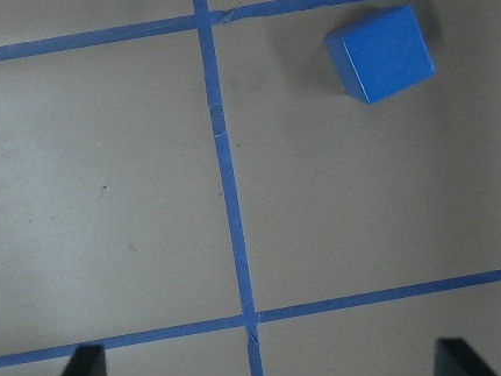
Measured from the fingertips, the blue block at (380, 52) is 24.1 cm away.
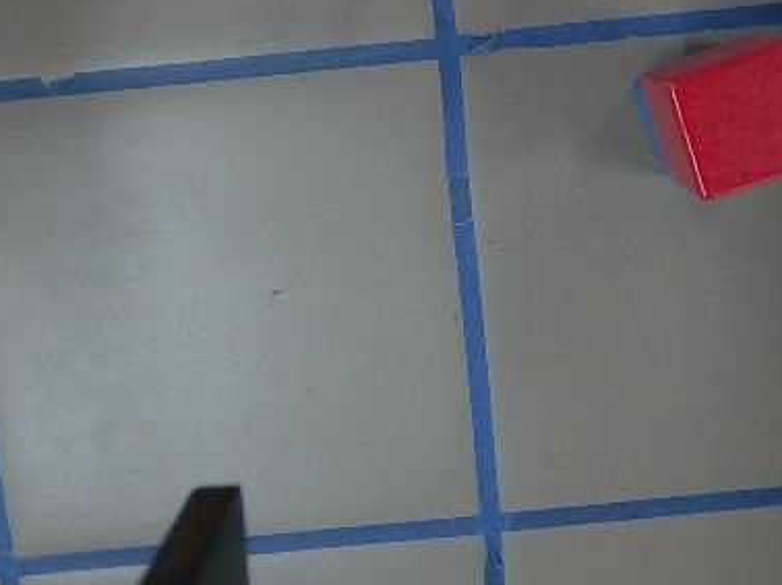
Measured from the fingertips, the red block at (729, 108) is 23.1 cm away.
